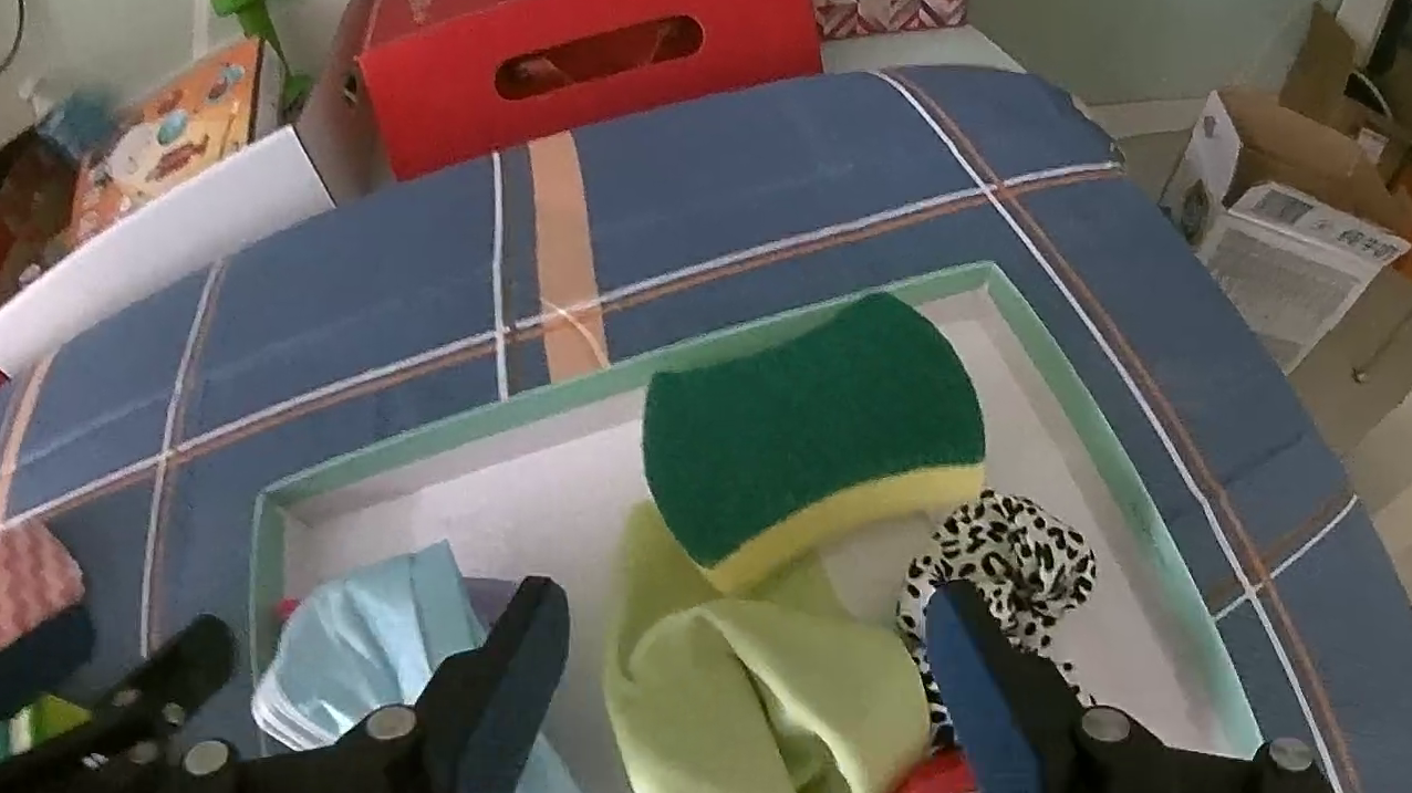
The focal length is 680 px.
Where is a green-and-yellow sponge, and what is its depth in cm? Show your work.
Pixel: (818, 427)
Endpoints: (653, 498), (968, 373)
Apparent size = sqrt((968 - 653)^2 + (498 - 373)^2) = 339 px
Physical size ≈ 9.7 cm
Depth = focal length * physical size / apparent size = 680 * 9.7 / 339 = 19.5 cm
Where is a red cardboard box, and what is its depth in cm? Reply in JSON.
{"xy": [585, 18], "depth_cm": 40.4}
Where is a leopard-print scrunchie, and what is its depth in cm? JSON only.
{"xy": [1017, 549], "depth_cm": 17.7}
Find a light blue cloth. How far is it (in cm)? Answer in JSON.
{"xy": [364, 648], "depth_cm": 15.3}
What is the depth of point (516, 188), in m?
0.333
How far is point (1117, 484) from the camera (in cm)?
20.1
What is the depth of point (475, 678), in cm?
8.1
